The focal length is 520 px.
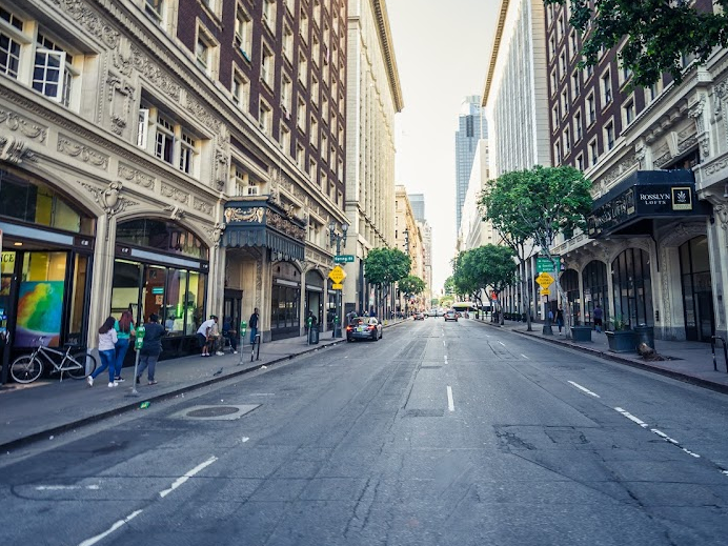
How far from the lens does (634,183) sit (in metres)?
20.5

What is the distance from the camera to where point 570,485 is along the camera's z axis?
533 cm

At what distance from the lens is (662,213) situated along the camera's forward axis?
66.3ft

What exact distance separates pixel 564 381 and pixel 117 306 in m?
13.5

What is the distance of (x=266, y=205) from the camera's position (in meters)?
23.4

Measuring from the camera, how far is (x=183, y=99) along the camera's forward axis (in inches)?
789

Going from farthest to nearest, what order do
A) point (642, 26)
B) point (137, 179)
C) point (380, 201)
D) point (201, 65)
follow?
point (380, 201) > point (201, 65) > point (137, 179) > point (642, 26)

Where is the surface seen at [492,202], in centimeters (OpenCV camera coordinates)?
(864, -474, 3362)

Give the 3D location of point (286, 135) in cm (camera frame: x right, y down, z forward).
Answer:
(-477, -869, 3242)

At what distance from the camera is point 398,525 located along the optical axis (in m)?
4.50

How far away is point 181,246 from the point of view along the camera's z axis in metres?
20.5

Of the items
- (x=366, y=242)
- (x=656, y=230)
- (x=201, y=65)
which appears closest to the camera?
(x=201, y=65)

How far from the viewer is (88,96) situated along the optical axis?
15.3m

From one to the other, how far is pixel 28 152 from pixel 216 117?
34.6 feet

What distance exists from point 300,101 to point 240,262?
13592 millimetres

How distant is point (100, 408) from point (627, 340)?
18065 millimetres

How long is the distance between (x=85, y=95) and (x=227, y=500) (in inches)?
553

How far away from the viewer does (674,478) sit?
18.0 feet

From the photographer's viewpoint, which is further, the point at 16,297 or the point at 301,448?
the point at 16,297

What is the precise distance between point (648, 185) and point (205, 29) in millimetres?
19550

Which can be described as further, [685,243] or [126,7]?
[685,243]

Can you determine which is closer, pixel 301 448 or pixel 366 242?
pixel 301 448

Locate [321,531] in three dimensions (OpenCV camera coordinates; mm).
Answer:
(-336, 2130, 4445)
